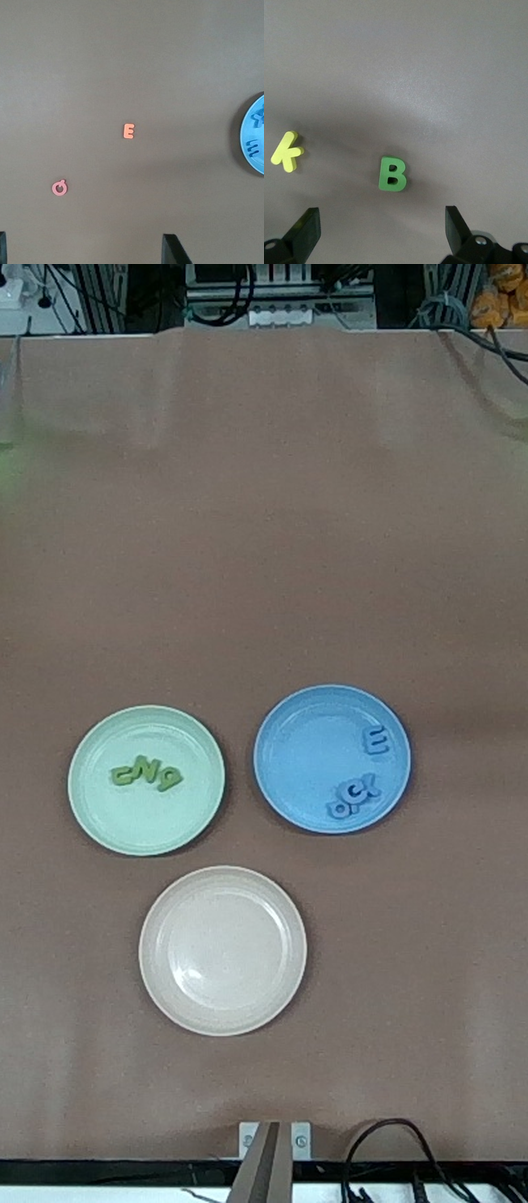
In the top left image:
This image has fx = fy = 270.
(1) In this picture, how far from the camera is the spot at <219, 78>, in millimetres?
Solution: Roughly 606 millimetres.
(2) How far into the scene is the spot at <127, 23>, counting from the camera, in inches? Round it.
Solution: Roughly 22 inches from the viewpoint.
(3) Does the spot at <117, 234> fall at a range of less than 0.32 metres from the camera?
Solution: No
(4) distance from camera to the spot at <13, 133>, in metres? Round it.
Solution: Somewhere near 0.56 metres.
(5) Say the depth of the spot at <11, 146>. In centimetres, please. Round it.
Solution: Close to 56 centimetres.
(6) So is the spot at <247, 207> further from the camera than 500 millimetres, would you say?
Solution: Yes
